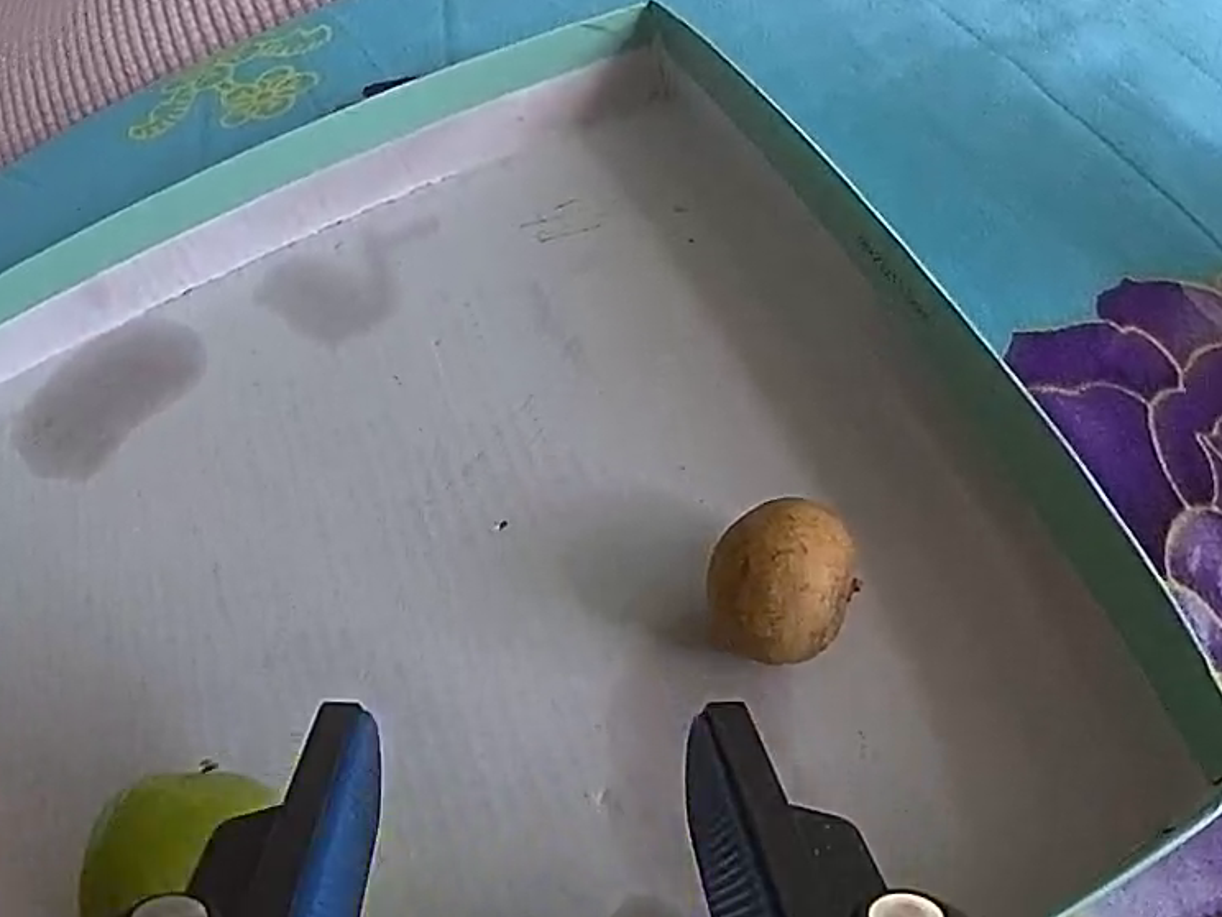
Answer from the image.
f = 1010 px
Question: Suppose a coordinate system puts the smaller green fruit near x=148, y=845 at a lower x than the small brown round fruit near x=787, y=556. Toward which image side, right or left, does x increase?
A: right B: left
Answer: A

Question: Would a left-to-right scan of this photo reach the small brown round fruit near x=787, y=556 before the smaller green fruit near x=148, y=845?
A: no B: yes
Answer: A

